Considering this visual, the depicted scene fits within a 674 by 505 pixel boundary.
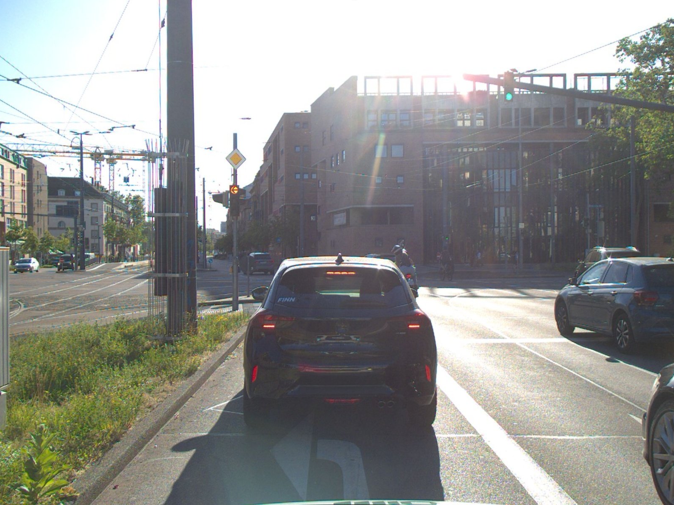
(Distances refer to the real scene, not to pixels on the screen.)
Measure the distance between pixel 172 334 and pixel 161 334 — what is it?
227mm

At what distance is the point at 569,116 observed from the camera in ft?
247

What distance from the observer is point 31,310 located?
2144 centimetres

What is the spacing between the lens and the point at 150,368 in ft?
26.8

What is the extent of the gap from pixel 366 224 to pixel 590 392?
67.5 meters

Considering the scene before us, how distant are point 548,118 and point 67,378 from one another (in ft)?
241

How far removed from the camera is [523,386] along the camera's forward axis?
7.82 meters

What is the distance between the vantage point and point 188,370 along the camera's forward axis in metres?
8.11

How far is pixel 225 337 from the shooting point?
11059 mm

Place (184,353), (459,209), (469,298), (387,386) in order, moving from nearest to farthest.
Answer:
(387,386)
(184,353)
(469,298)
(459,209)

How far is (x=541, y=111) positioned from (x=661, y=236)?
62.1ft

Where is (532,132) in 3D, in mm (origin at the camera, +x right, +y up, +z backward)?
(21501, 12608, -74187)

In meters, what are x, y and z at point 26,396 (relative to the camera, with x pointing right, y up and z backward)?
(-3.16, -1.40, -7.01)

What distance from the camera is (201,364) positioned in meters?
8.54

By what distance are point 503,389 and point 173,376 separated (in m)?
3.79

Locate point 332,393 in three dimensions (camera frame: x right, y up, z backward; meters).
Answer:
(-0.04, -1.08, -5.48)

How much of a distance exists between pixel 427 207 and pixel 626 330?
213 ft

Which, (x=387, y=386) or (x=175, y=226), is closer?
(x=387, y=386)

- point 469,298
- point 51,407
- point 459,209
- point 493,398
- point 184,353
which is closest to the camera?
point 51,407

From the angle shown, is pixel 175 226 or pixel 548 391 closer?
pixel 548 391

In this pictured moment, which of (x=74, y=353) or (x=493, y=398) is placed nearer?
(x=493, y=398)

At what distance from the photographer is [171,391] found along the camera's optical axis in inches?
279

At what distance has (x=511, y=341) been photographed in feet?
38.9
